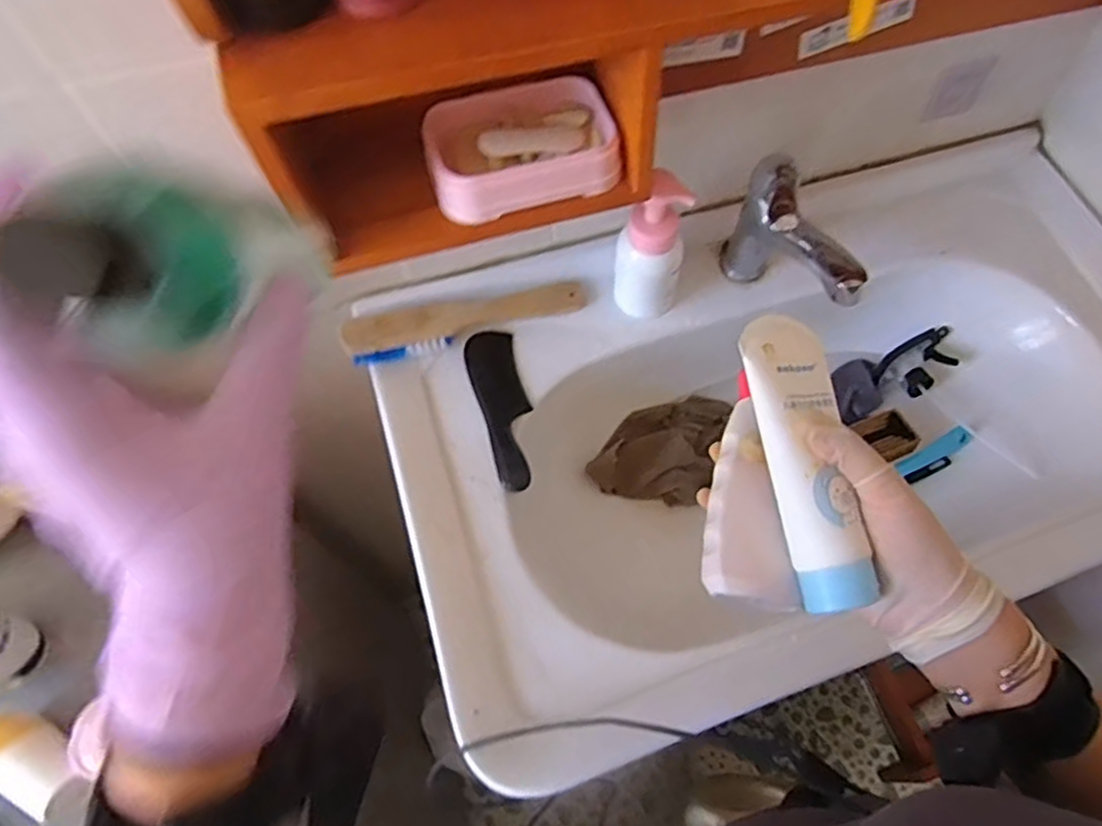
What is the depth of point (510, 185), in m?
0.508
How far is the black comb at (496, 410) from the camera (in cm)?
66.9
